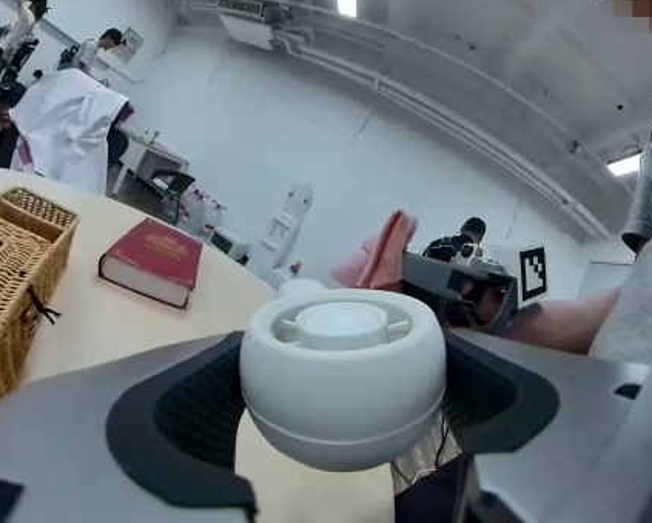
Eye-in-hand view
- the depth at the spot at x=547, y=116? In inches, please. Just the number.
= 61.2
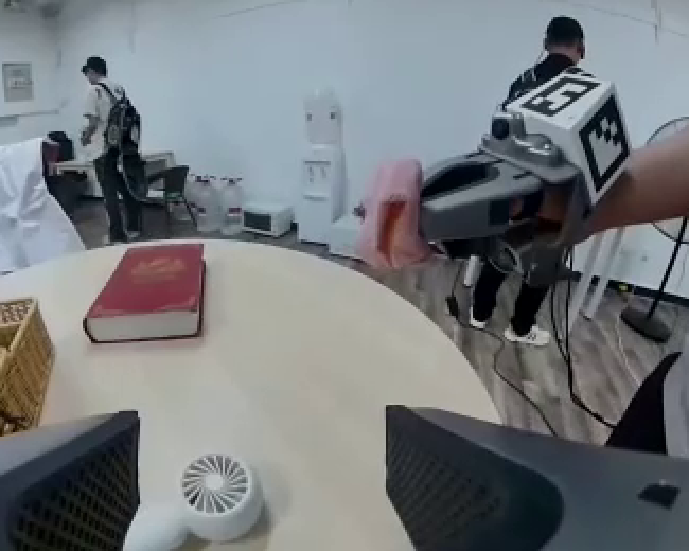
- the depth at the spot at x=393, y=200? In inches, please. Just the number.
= 8.2
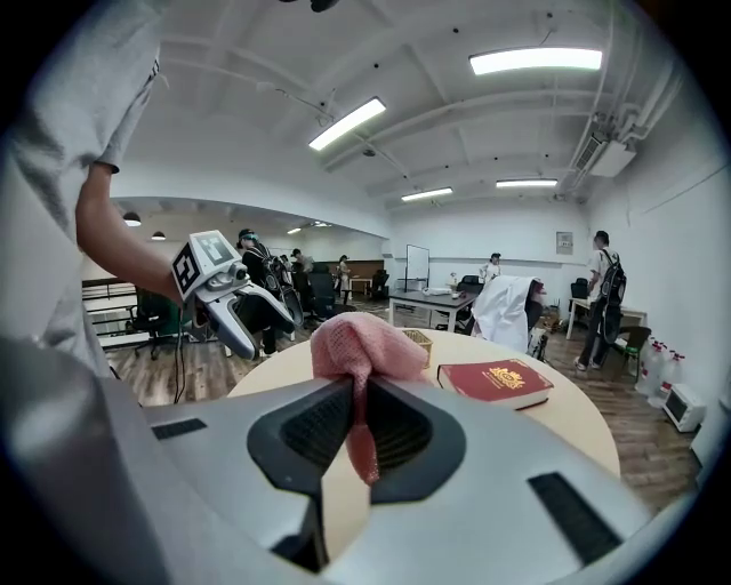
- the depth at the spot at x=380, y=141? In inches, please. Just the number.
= 103.3
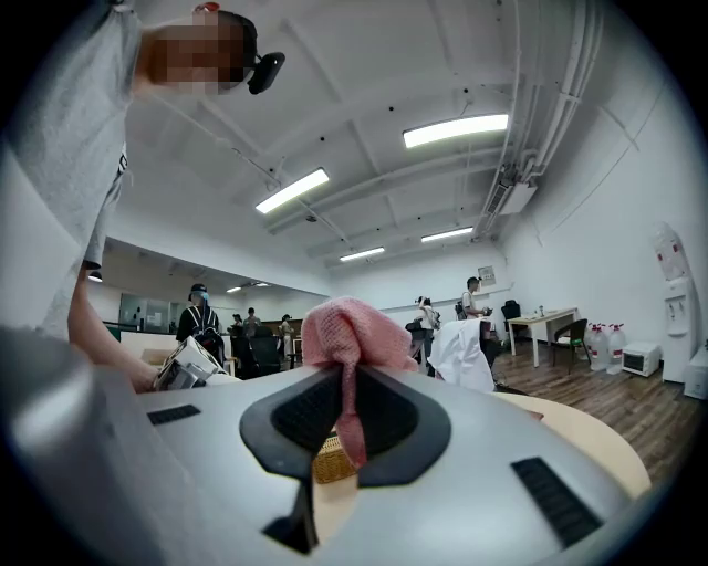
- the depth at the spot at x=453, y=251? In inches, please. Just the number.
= 179.1
